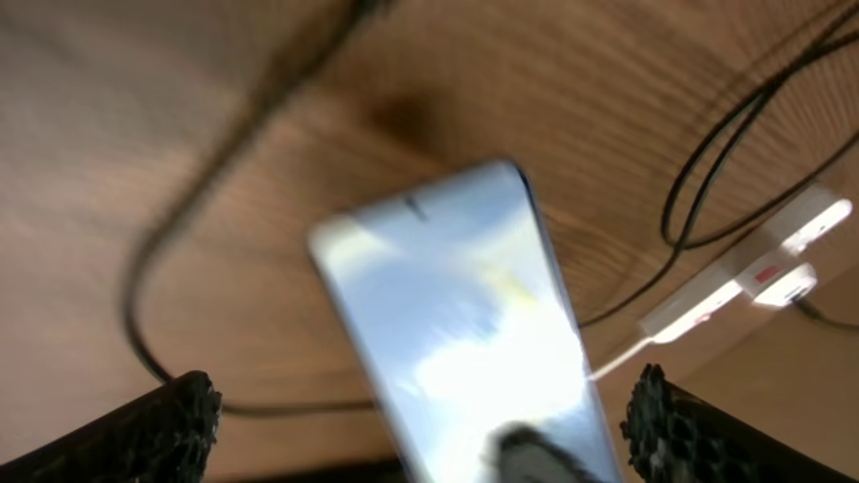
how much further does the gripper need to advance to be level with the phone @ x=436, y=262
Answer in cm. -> 5.6
